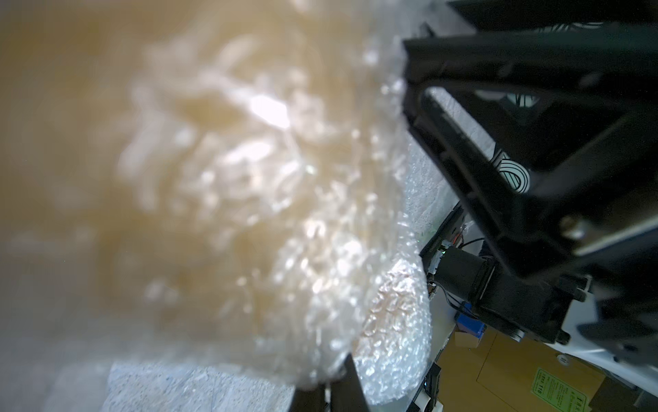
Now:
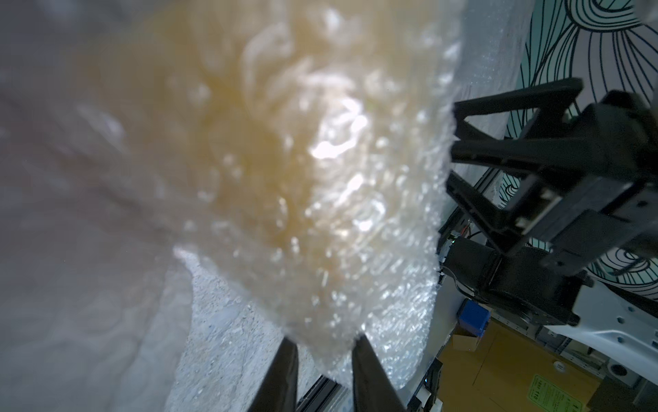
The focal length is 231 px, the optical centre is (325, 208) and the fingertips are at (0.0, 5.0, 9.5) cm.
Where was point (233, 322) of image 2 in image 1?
[195, 370]
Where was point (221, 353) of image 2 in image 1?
[184, 402]
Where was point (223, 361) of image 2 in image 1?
[187, 409]
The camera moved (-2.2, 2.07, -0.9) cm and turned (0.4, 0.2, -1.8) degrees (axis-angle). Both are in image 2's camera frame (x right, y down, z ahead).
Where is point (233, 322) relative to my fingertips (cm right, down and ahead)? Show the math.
Match in image 1: (195, 370)
Lens distortion: small
Corrected for the turn = (195, 370) rotated by (-0.4, -0.2, 1.8) degrees = (188, 369)
Disparity in y = 369 - 322 = 47 px
Pixels from centre = 369 - 208 = 161 px
Depth = (focal length * move down - pixels from centre * move ahead) / disparity = (231 * 2.07 - 161 * (-0.9)) / 47 = (478.17 - (-144.9)) / 47 = 623.07 / 47 = 13.3 cm
Right of the camera ~ -5.3 cm
Down from the camera ~ 6.2 cm
Offset = (right, down, depth) - fingertips = (-5.3, 6.2, 13.3) - (0.0, 5.0, 9.5) = (-5.3, 1.2, 3.8) cm
If I closed now, would that point be between the fingertips? no
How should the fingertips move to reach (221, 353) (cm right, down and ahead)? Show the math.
Match in image 1: (184, 402)
Lens distortion: small
Corrected for the turn = (184, 402) rotated by (-0.4, -0.2, 1.8) degrees = (176, 401)
Disparity in y = 401 - 353 = 48 px
Pixels from centre = 401 - 208 = 193 px
Depth = (focal length * move down - pixels from centre * move ahead) / disparity = (231 * 2.07 - 193 * (-0.9)) / 48 = (478.17 - (-173.7)) / 48 = 651.87 / 48 = 13.6 cm
Right of the camera ~ -6.2 cm
Down from the camera ~ 8.0 cm
Offset = (right, down, depth) - fingertips = (-6.2, 8.0, 13.6) - (0.0, 5.0, 9.5) = (-6.2, 3.0, 4.1) cm
If I closed now, would that point be between the fingertips? no
